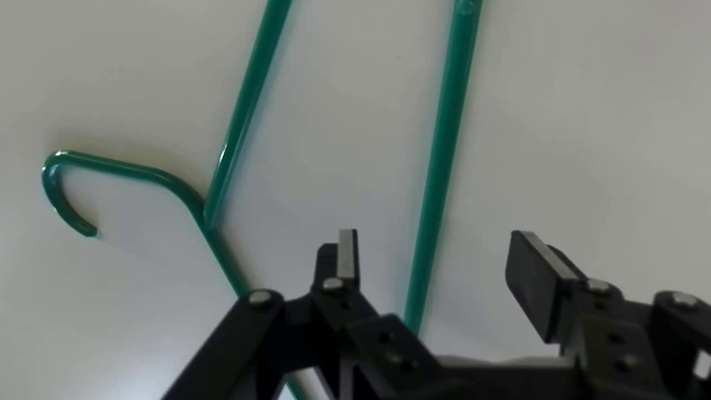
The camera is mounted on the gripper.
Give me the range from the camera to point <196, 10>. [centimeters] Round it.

The depth is 19 cm.

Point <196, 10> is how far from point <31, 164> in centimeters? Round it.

I get 16 cm.

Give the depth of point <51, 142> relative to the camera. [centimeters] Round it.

Its depth is about 25 cm.

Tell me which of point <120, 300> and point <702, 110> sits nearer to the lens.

I'd say point <702, 110>.

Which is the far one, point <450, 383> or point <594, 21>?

point <594, 21>

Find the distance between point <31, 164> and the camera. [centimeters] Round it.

About 27 cm.

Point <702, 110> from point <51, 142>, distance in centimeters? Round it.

Best guess: 31 cm.

